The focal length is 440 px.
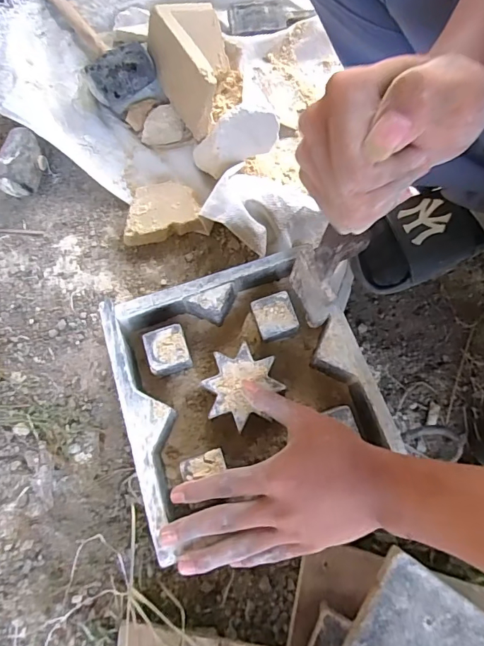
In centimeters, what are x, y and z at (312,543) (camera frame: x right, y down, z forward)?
(5.5, 16.8, 38.1)

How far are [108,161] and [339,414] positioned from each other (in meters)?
0.483

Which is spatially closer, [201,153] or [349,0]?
[349,0]

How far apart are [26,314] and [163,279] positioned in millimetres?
182

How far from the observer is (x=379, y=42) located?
40.4cm

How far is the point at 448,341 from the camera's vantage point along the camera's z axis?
1.904 ft

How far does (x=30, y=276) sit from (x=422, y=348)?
20.57 inches

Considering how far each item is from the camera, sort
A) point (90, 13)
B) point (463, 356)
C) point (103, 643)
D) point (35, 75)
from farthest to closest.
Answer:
1. point (90, 13)
2. point (35, 75)
3. point (463, 356)
4. point (103, 643)

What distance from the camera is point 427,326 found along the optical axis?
23.09 inches

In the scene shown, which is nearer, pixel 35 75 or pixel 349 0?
pixel 349 0

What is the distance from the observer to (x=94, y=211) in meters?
0.615

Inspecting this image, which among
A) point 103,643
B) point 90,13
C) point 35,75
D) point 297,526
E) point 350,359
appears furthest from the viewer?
point 90,13

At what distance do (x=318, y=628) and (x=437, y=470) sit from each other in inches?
8.71

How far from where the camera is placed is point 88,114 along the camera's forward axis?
650mm

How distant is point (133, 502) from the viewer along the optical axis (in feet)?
1.725

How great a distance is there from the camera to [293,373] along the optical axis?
0.476 m

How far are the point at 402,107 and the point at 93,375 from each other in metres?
0.478

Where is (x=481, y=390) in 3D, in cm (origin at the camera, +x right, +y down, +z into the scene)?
(28.6, 7.5, 56.1)

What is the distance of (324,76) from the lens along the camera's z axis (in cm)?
69.2

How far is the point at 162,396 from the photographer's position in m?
0.465

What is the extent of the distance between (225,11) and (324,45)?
0.603 feet

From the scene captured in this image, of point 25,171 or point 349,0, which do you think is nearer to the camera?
point 349,0

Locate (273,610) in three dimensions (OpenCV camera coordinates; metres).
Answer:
(0.031, 0.286, 0.502)
